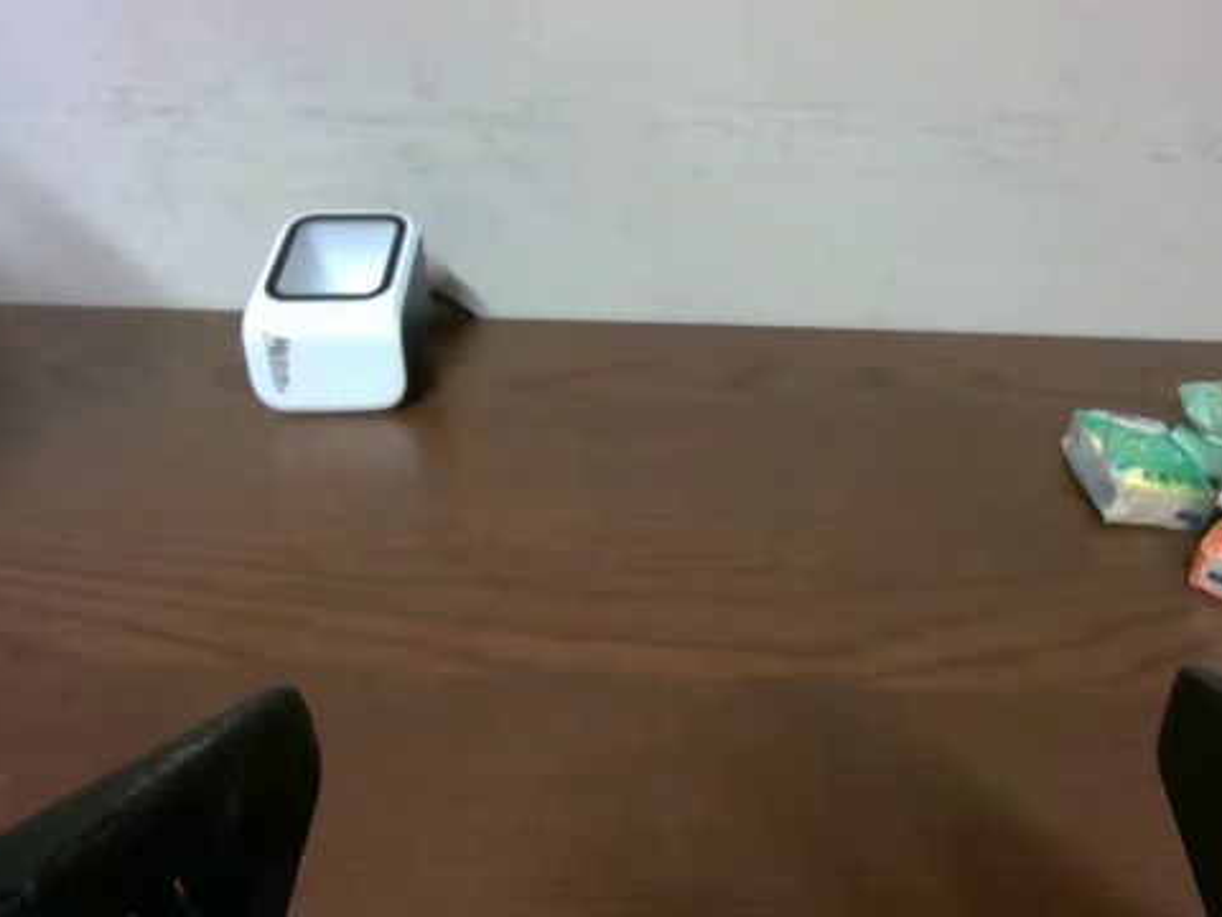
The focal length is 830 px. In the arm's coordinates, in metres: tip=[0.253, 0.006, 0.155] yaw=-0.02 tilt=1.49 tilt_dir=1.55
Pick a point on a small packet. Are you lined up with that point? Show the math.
Small packet: at (1149, 487)
Where the gripper would land, going straight down: below the picture
Error right in the picture: about 0.206 m
Error up in the picture: about 0.281 m
Picture right, in the arm's axes = (cos(yaw), sin(yaw)) = (cos(-0.02), sin(-0.02)) = (1.000, -0.020)
Picture up, in the arm's axes = (-sin(yaw), cos(yaw)) = (0.020, 1.000)
Move = error right * picture right + error up * picture up = 0.206 * (1.000, -0.020) + 0.281 * (0.020, 1.000) = (0.212, 0.277) m
New position = tip + move = (0.253, 0.006) + (0.212, 0.277) = (0.465, 0.283) m
Length of the move = sqrt(0.212^2 + 0.277^2) = 0.349 m
Lined up (within 0.02 m)? 0.349 >= 0.02, so no
